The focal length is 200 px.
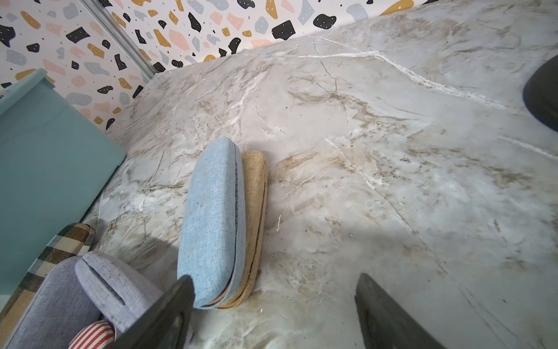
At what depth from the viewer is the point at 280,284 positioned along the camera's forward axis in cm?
18.1

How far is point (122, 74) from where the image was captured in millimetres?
647

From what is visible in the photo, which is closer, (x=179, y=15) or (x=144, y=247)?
(x=144, y=247)

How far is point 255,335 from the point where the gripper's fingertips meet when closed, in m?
0.108

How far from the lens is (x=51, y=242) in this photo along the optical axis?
0.289 m

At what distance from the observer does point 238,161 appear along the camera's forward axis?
0.215 meters

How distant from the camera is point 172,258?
0.793 ft

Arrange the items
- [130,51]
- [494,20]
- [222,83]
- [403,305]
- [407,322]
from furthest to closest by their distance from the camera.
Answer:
1. [130,51]
2. [222,83]
3. [494,20]
4. [403,305]
5. [407,322]

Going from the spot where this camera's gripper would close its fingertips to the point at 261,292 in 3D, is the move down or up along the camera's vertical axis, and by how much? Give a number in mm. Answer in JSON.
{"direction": "down", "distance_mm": 54}

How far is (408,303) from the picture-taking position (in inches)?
5.62

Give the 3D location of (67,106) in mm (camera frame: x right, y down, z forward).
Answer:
(-337, -101, 317)

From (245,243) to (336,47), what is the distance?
0.355 metres

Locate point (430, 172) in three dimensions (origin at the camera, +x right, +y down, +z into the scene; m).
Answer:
(0.147, -0.001, 0.184)

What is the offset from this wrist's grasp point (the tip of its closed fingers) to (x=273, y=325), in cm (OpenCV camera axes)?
(-0.2, 7.0, 7.1)

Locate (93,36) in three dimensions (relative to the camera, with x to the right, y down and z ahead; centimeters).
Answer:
(-53.7, -37.7, 57.7)

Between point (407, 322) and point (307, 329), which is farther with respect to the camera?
point (307, 329)

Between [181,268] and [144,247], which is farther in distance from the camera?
[144,247]

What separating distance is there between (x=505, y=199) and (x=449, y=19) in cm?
27.4

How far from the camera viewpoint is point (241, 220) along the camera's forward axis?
17.5 centimetres

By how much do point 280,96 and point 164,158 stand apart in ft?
0.784

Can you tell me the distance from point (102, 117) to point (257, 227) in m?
0.703

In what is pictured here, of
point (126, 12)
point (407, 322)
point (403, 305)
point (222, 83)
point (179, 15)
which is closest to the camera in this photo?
point (407, 322)

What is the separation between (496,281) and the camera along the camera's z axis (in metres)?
0.132

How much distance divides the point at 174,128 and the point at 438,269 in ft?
1.514

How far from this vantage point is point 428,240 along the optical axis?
0.517 ft

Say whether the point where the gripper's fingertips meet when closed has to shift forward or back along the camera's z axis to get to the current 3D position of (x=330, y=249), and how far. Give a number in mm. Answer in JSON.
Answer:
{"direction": "forward", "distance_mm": 86}

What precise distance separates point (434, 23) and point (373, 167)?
0.851 feet
